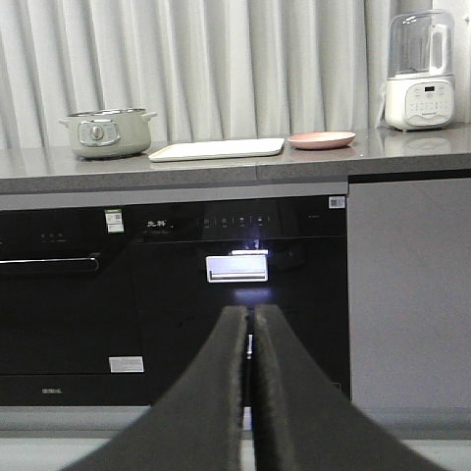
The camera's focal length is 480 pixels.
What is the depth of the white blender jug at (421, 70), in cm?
163.8
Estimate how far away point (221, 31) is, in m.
1.745
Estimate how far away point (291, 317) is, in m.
1.345
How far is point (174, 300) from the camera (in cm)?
136.3
